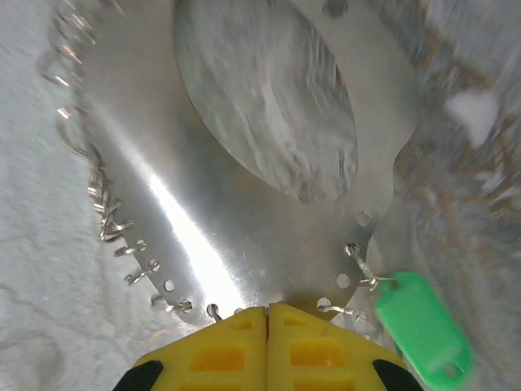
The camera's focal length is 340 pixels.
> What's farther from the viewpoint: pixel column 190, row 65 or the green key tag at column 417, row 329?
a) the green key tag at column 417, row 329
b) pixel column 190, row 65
b)
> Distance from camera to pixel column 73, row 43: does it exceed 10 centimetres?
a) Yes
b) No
a)
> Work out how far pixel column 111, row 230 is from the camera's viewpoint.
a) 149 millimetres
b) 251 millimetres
a)
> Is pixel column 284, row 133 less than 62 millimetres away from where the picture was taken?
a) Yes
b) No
b)
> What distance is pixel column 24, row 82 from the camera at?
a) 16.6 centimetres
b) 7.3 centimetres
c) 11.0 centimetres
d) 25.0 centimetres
a)
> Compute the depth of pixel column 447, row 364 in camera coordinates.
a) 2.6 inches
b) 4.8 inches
b)
